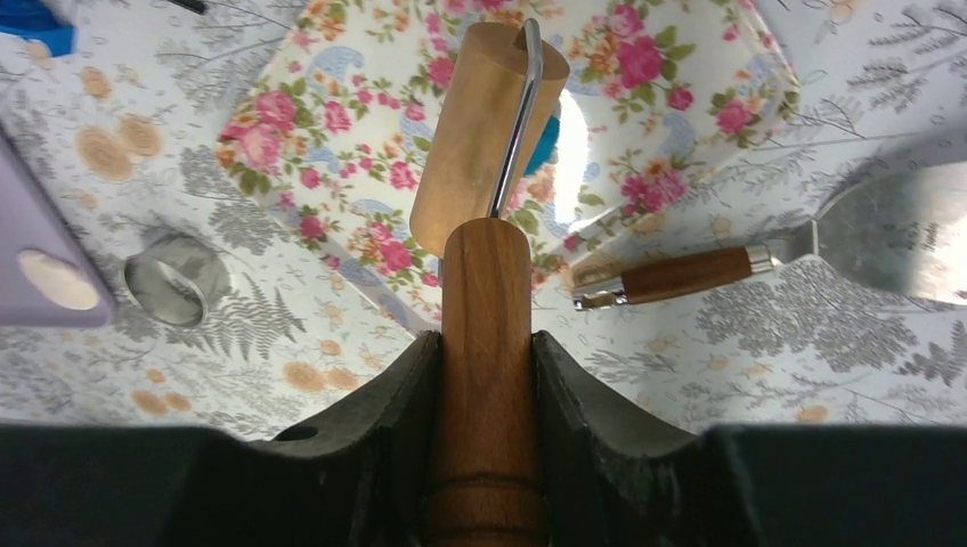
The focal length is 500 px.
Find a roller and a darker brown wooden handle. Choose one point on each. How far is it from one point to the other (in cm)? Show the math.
Roller: at (485, 509), depth ≈ 9.9 cm
Darker brown wooden handle: at (673, 278), depth ≈ 31.4 cm
Gap in the image plane ≈ 12.8 cm
Depth gap = 31.4 − 9.9 = 21.5 cm
Straight-line distance = √(gap in the image plane² + depth gap²) = √(12.8² + 21.5²) = 25.0 cm
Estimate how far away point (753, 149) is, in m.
0.280
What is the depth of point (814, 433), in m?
0.033
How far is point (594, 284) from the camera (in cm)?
33.5
